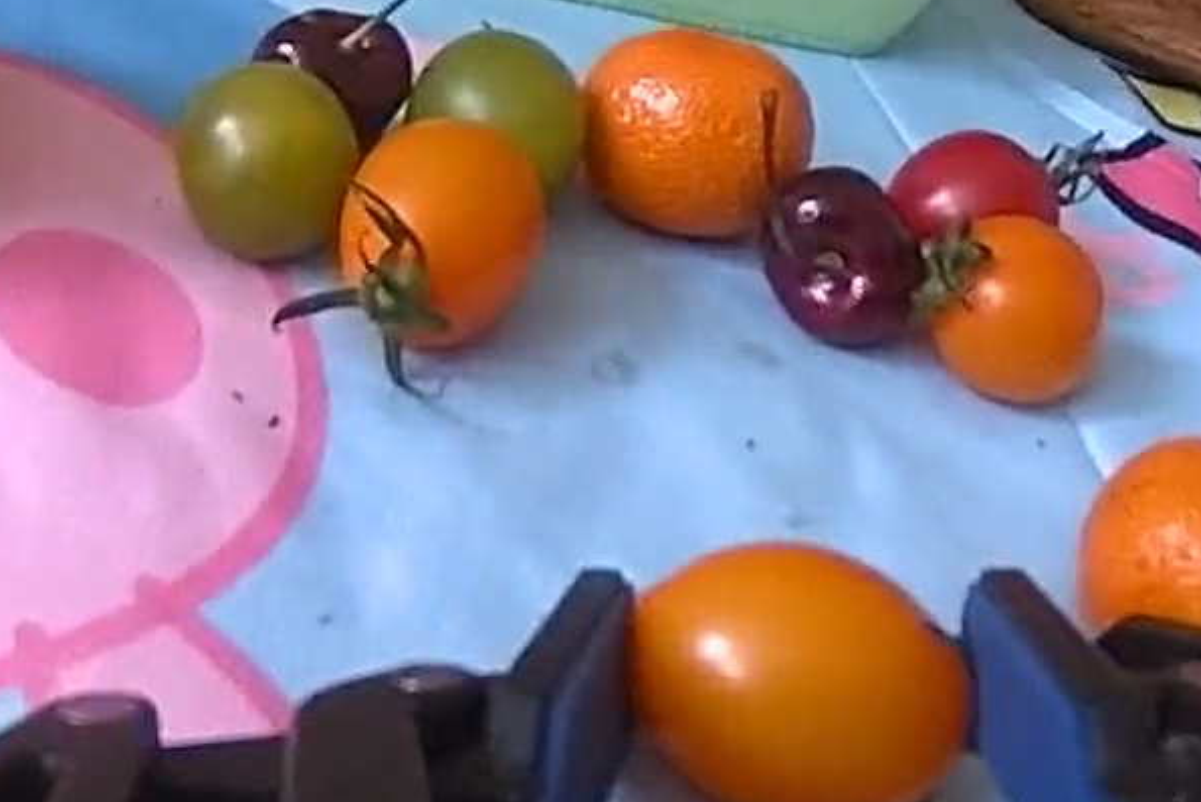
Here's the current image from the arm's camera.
To land on the oval orange tomato seen at (798, 679), should the mandarin seen at (697, 134) move up or down on screen?
A) down
B) up
-> A) down
Robot gripper fingers open to 2 centimeters: is the mandarin seen at (697, 134) too wide to fit between them?
A) Yes
B) No
-> A) Yes
Holding the camera still, in which sideways direction must the oval orange tomato seen at (798, 679) be moved to be centred in the image?
A) right
B) left
-> B) left
The oval orange tomato seen at (798, 679) is the target. Does the mandarin seen at (697, 134) need to go farther from the camera or closer to it to reach it? Choose one.
A) closer
B) farther
-> A) closer
